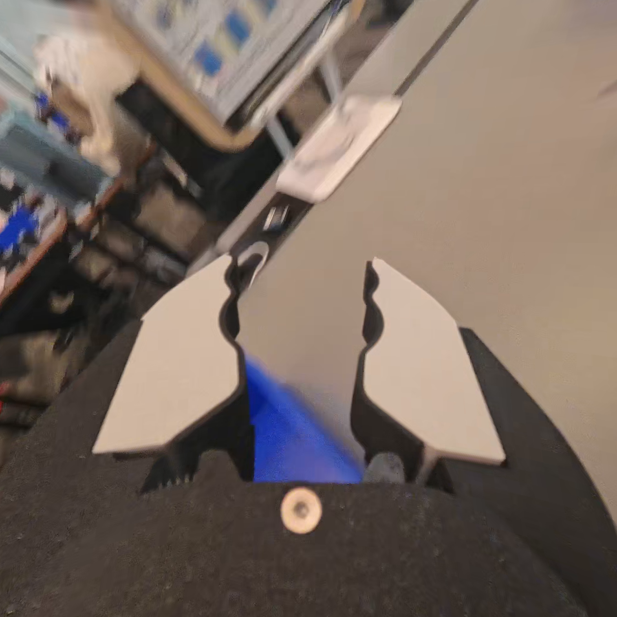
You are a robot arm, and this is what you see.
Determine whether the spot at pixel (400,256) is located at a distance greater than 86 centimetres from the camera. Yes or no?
no

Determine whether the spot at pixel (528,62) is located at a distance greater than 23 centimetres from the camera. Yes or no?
yes

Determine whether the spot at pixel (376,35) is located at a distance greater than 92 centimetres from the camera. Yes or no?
yes

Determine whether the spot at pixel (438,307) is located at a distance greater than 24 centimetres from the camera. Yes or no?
no

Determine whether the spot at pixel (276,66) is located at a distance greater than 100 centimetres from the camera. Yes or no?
no

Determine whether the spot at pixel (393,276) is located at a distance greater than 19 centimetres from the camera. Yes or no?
no

